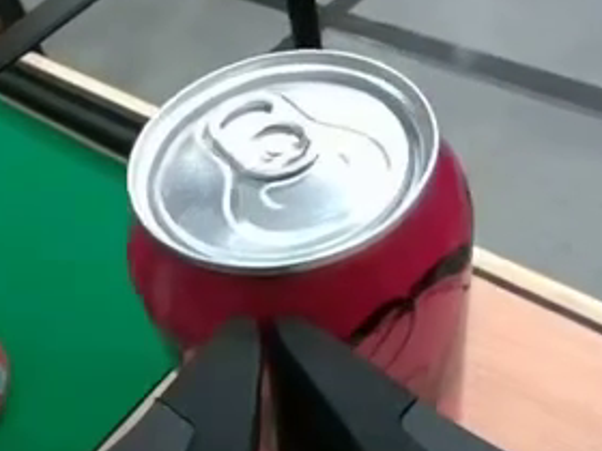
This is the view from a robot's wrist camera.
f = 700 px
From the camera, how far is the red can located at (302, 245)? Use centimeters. Looks like 10.9 cm.
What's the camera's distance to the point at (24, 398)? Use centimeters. The depth is 28.7 cm.
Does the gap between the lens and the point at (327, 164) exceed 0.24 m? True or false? False.
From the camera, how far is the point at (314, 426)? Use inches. That's 3.1 in.
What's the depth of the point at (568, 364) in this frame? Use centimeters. Somewhere near 22.1 cm.
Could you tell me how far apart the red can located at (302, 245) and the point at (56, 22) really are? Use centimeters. Best guess: 7.6 cm.
